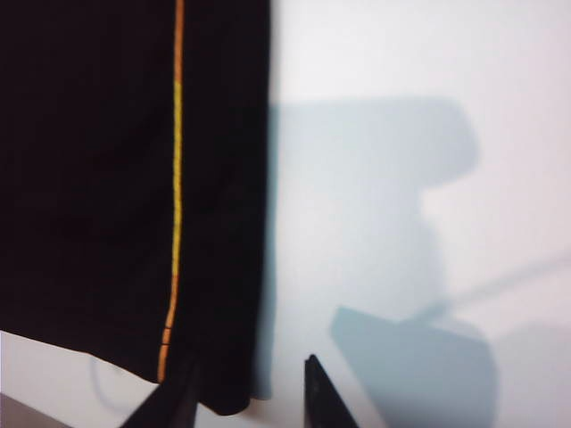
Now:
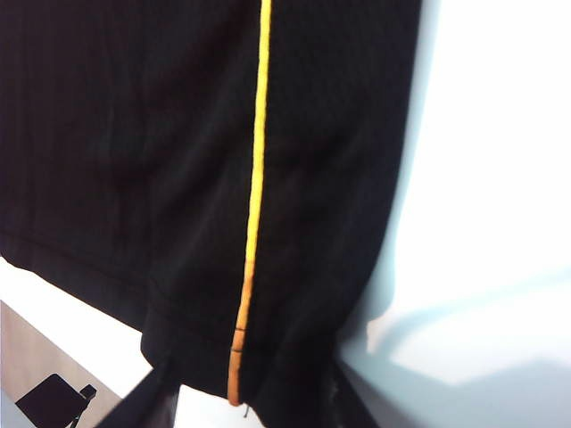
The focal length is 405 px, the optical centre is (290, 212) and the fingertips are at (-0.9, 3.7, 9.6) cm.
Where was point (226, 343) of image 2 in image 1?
[153, 341]
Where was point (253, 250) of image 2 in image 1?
[177, 267]
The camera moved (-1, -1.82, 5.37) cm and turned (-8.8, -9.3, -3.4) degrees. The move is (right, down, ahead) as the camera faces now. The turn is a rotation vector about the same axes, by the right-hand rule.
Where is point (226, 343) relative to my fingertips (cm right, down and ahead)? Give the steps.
In image 1: (153, 341)
Lens distortion: small
Corrected for the turn = (153, 341) rotated by (8.8, 9.3, 3.4) degrees = (221, 266)
Disparity in y = 266 - 343 = -77 px
Pixels from centre = 266 - 212 = 54 px
Depth = (focal length × move down - pixels from centre × move ahead) / disparity = (405 × (-1.82) - 54 × 5.37) / (-77) = (-737.1 - 289.98) / (-77) = -1027.08 / (-77) = 13.3 cm
Right of the camera = (x - centre x) × depth / focal length = (226 - 290) × 13.3 / 405 = -2.1 cm
Down from the camera = (y - centre y) × depth / focal length = (343 - 212) × 13.3 / 405 = 4.3 cm
Offset = (right, down, depth) - fingertips = (-2.1, 4.3, 13.3) - (-0.9, 3.7, 9.6) = (-1.2, 0.6, 3.7) cm
Is that point where the fingertips would close? no
